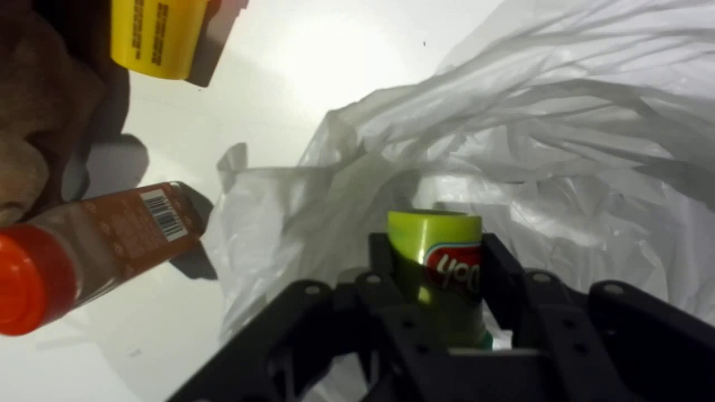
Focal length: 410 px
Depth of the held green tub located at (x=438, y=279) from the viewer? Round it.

14cm

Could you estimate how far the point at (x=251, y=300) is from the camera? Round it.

14cm

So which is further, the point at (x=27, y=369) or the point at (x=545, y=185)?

the point at (x=27, y=369)

